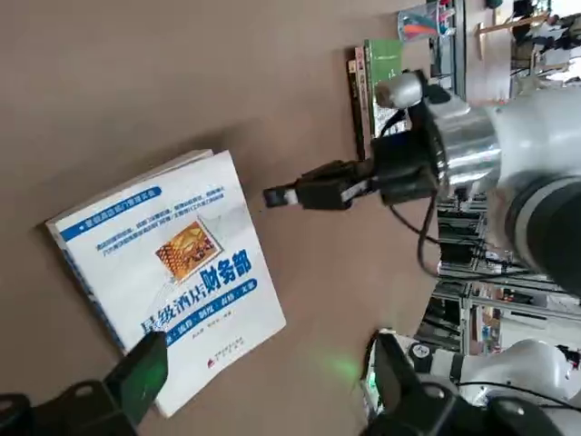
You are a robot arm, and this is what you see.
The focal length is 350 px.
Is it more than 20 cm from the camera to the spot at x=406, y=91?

yes

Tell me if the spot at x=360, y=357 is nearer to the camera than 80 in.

yes

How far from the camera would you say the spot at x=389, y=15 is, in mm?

Somewhere near 847 mm.

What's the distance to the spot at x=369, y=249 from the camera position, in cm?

Roughly 83.2 cm.

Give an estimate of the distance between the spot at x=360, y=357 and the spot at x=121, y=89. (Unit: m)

Best guess: 0.739 m.

